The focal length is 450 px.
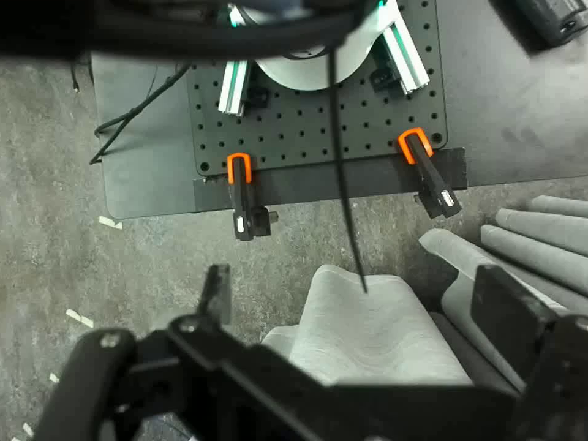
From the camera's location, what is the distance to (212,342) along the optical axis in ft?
0.351

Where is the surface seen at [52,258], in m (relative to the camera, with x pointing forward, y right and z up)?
(1.819, -1.011, -0.161)

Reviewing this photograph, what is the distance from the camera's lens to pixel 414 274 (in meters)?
1.560

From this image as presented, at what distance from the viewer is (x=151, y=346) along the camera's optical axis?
113mm

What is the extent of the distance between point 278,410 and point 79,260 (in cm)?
192.9

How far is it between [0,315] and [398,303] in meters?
1.745

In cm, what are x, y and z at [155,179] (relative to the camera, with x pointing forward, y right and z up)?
(60.0, -18.9, 5.6)

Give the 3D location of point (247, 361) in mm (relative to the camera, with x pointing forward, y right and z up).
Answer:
(94, -10, -30)

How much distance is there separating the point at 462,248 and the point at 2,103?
1888mm

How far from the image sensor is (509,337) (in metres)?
0.140

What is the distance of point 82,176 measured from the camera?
5.841 ft

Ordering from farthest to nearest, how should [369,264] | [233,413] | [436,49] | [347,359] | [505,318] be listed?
[369,264], [347,359], [436,49], [505,318], [233,413]

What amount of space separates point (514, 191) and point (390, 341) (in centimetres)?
87.2

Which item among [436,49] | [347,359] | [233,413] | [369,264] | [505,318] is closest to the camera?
[233,413]

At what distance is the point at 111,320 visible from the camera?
1764 millimetres

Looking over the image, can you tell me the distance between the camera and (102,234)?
69.57 inches

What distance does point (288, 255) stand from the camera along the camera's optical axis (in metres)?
1.625

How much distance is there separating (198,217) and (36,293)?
2.682 feet

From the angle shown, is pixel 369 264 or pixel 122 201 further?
pixel 369 264

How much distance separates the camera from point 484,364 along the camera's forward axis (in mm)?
877

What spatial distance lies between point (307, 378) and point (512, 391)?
0.762 metres

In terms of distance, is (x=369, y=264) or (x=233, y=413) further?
(x=369, y=264)

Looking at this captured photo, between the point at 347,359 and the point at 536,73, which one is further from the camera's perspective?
the point at 347,359
